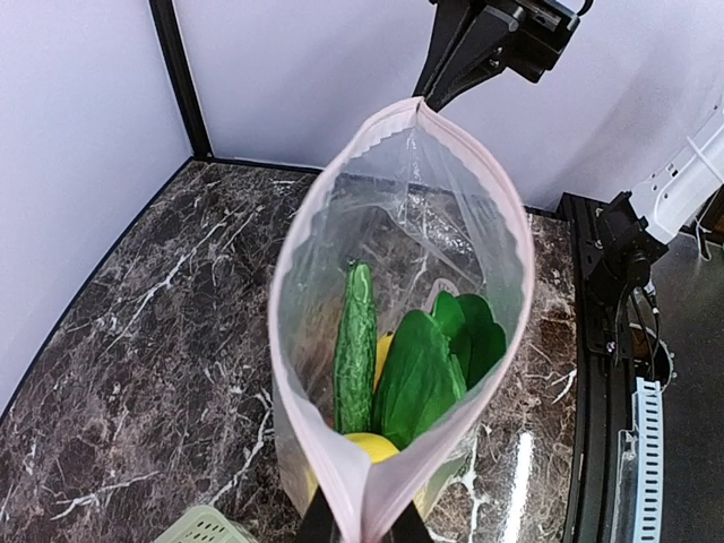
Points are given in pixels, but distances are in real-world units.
[request] How much distance lies between point [505, 396] and point [561, 319], point to point?
[reply] 137 millimetres.
[request] How much distance lies between point [67, 120] and point [576, 459], point to point?
[reply] 796 millimetres.
[request] How much distance lies between point [251, 88] and point [578, 140], point to point?
[reply] 571 millimetres.
[request] Which of these two is further from the camera: point [67, 120], point [578, 140]?
[reply] Point [578, 140].
[request] Point [505, 396] vs point [537, 98]: is the first one nearer the camera?
[reply] Yes.
